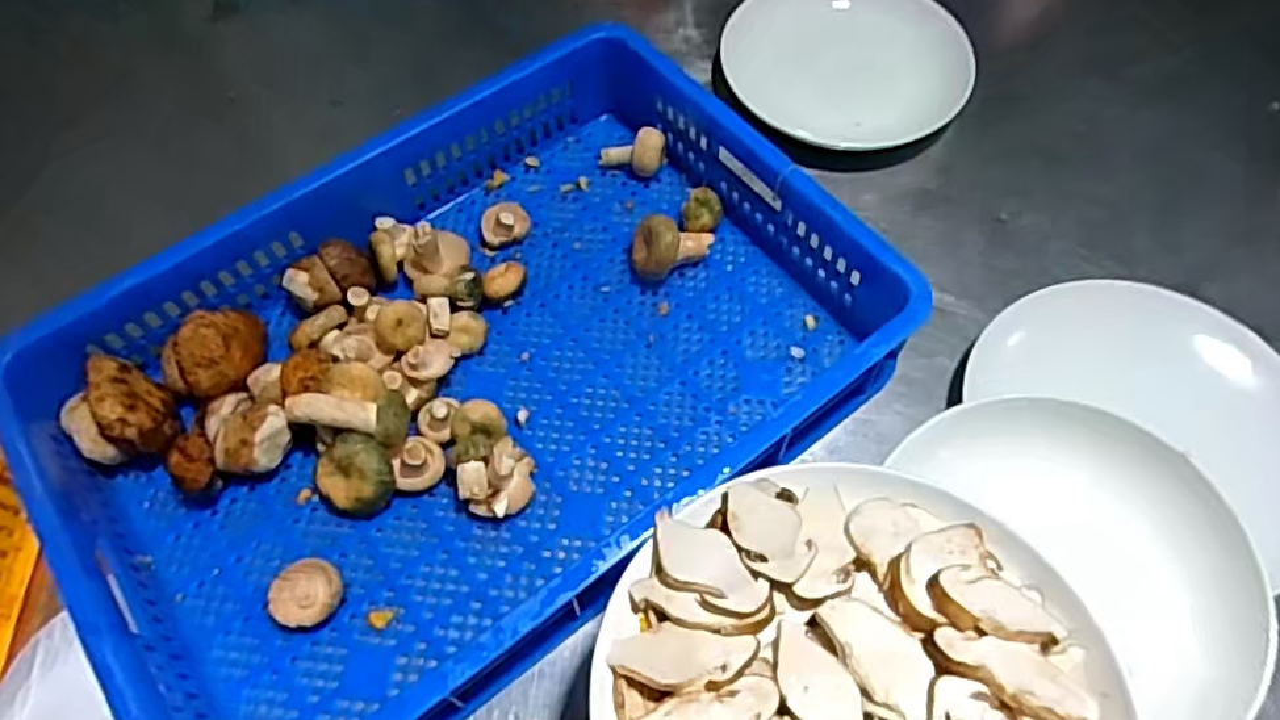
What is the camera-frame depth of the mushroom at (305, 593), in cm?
56.9
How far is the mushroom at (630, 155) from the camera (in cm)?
75.2
